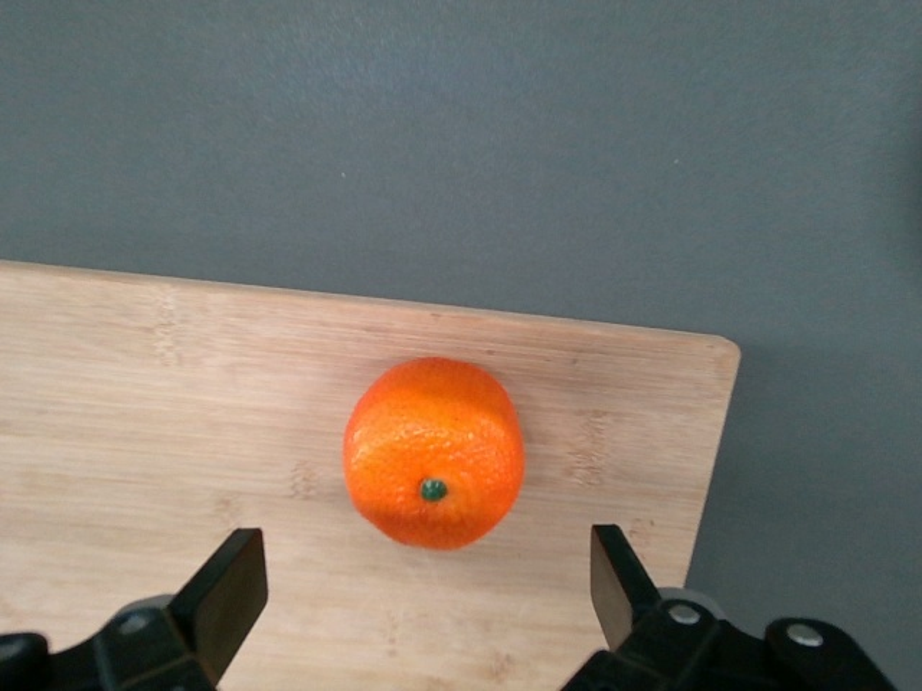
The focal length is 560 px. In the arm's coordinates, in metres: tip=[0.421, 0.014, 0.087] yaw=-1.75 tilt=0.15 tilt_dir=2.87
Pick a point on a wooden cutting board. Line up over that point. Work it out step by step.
Wooden cutting board: at (175, 411)
Where the gripper would land: (436, 512)
Gap right in the image ≈ -0.116 m
Gap up in the image ≈ 0.021 m
Image right, in the arm's axes = (cos(yaw), sin(yaw)) = (cos(-1.75), sin(-1.75)) = (-0.178, -0.984)
Image up, in the arm's axes = (-sin(yaw), cos(yaw)) = (0.984, -0.178)
Move = gap right * image right + gap up * image up = -0.116 * (-0.178, -0.984) + 0.021 * (0.984, -0.178) = (0.041, 0.110) m
Target = tip + move = (0.421, 0.014) + (0.041, 0.110) = (0.462, 0.124) m
Distance to move = sqrt(0.041^2 + 0.110^2) = 0.117 m
Lined up already (within 0.02 m)? 0.117 >= 0.02, so no
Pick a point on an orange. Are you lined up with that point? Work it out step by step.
Orange: at (434, 449)
Where the gripper would land: (436, 512)
Gap right in the image ≈ 0.001 m
Gap up in the image ≈ 0.024 m
Image right, in the arm's axes = (cos(yaw), sin(yaw)) = (cos(-1.75), sin(-1.75)) = (-0.178, -0.984)
Image up, in the arm's axes = (-sin(yaw), cos(yaw)) = (0.984, -0.178)
Move = gap right * image right + gap up * image up = 0.001 * (-0.178, -0.984) + 0.024 * (0.984, -0.178) = (0.023, -0.005) m
Target = tip + move = (0.421, 0.014) + (0.023, -0.005) = (0.444, 0.009) m
Distance to move = sqrt(0.023^2 + (-0.005)^2) = 0.024 m
Lined up (within 0.02 m)? 0.024 >= 0.02, so no
